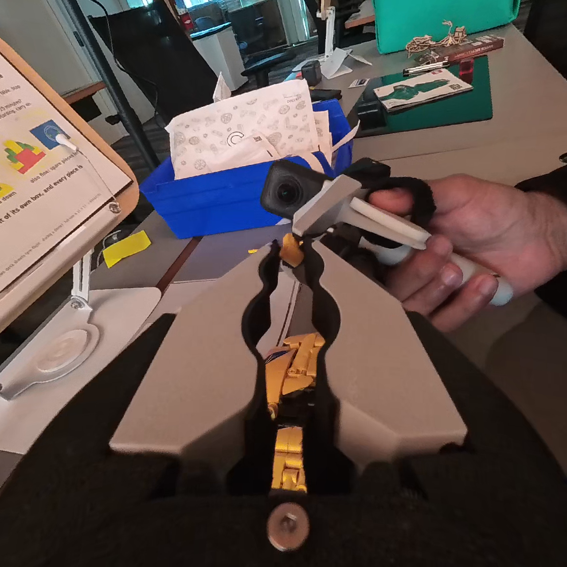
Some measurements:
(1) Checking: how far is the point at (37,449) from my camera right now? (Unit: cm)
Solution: Approximately 6.5 cm
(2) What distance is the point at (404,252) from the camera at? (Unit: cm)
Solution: Approximately 21.6 cm
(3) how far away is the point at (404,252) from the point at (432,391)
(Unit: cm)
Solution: Approximately 15.6 cm
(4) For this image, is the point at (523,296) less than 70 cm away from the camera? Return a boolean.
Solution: True
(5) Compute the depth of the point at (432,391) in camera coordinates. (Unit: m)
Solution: Approximately 0.073 m
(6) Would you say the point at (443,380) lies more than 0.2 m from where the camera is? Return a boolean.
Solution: False
